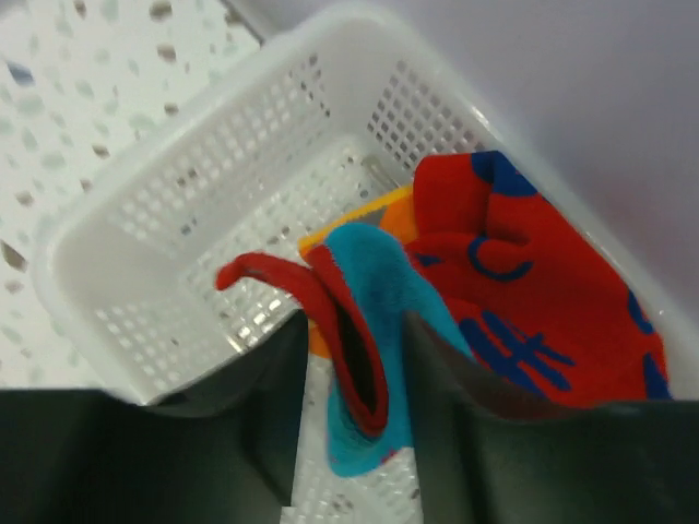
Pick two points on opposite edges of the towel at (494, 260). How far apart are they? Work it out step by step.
Real size ≈ 20.2 cm
Opposite edges: (386, 195), (665, 363)
Apparent size = sqrt((665 - 386)^2 + (363 - 195)^2) = 326 px
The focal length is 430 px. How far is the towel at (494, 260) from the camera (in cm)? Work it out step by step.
Depth = focal length * real size / apparent size = 430 * 20.2 / 326 = 26.6 cm
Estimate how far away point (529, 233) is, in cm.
24.0
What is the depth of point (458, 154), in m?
0.28
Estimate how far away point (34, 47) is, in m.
0.36
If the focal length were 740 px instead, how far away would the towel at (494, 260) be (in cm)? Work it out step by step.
Depth = focal length * real size / apparent size = 740 * 20.2 / 326 = 45.9 cm
